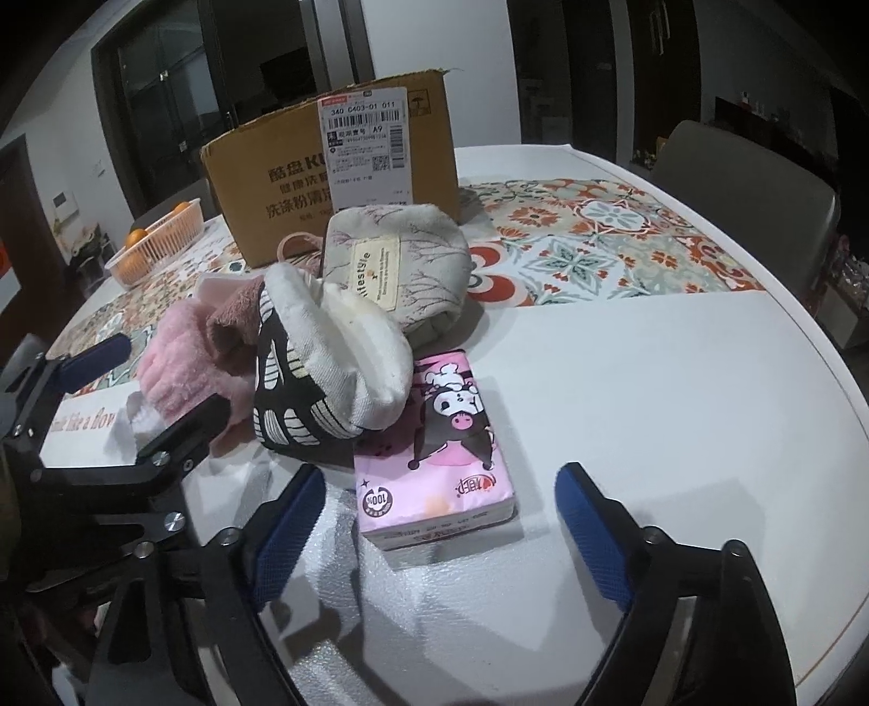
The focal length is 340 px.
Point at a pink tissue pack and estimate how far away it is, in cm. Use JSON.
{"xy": [433, 476], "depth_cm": 10.5}
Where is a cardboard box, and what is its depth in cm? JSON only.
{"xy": [266, 168], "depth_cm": 22.7}
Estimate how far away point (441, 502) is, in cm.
9.9
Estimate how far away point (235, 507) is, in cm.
13.2
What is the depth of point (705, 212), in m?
0.318
